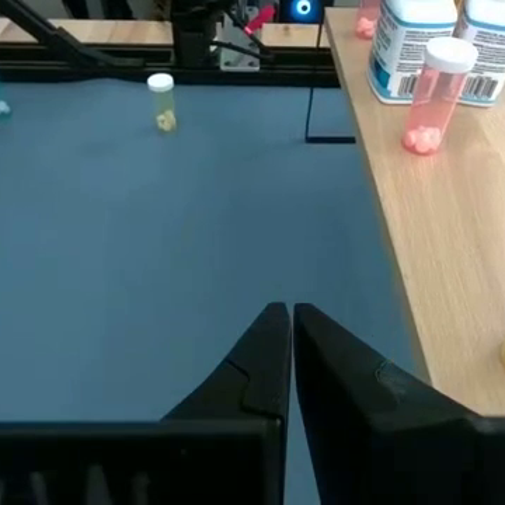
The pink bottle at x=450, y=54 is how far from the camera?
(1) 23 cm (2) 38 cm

(1)

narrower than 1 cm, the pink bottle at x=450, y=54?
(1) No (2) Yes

(1)

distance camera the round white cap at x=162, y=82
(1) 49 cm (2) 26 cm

(1)

